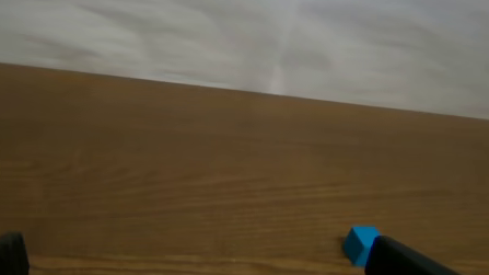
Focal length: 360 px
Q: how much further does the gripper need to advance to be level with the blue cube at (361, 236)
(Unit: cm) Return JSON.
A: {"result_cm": 20.0}
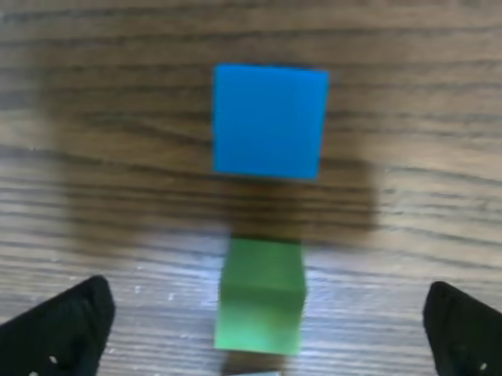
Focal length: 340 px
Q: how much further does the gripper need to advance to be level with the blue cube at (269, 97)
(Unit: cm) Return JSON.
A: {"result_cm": 0.7}
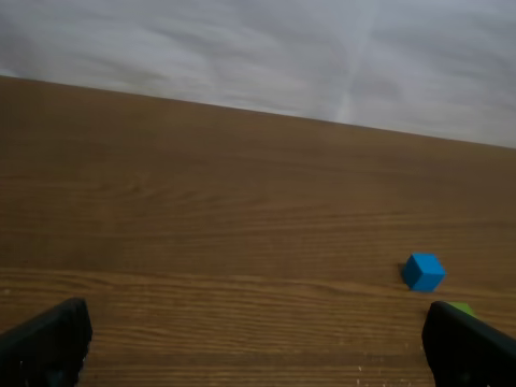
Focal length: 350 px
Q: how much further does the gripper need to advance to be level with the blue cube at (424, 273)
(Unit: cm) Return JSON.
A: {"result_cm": 20.8}
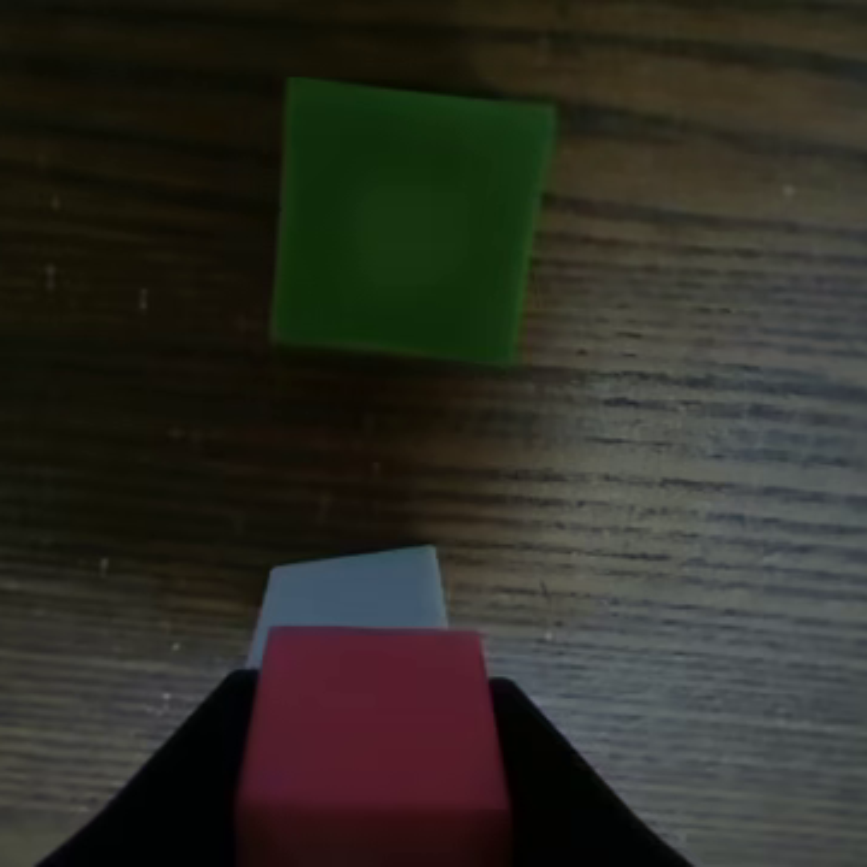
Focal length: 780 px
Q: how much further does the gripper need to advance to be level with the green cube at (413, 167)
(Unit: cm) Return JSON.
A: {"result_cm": 0.8}
